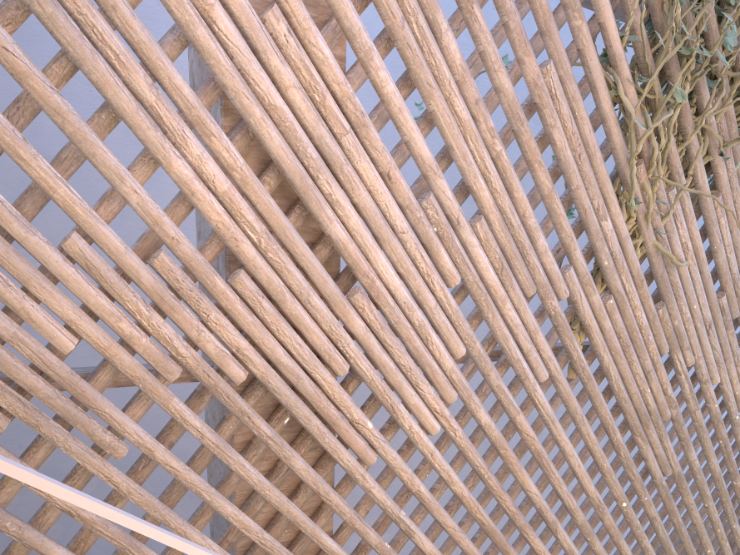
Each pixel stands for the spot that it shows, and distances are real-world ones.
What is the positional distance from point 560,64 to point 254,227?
2.58ft

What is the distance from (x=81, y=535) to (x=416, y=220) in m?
0.86

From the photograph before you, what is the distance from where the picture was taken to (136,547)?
112cm

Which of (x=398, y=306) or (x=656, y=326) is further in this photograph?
(x=656, y=326)

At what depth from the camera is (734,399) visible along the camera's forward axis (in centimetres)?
231

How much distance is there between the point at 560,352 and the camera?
1880 mm

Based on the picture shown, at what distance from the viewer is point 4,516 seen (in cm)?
100

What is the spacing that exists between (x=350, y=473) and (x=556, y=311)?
67 centimetres

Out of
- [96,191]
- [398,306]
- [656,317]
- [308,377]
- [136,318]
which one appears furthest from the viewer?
[96,191]

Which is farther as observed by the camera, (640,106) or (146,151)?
(640,106)

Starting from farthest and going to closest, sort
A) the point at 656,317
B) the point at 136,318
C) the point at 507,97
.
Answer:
the point at 656,317 → the point at 507,97 → the point at 136,318

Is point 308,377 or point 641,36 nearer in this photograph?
point 308,377

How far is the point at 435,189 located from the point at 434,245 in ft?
0.33

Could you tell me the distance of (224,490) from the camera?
1284 millimetres

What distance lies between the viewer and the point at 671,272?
6.56 feet

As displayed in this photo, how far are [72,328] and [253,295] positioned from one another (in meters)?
0.31

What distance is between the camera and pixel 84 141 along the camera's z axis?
43.0 inches

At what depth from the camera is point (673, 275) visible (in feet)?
6.57

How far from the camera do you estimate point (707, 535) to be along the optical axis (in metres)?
2.35

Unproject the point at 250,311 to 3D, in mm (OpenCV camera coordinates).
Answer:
(-207, 58, 1254)

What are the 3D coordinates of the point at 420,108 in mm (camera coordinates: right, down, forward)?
(106, -327, 1666)

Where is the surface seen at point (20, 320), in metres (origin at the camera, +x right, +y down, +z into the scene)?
(-0.53, 0.06, 1.09)

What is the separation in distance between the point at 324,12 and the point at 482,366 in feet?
2.38
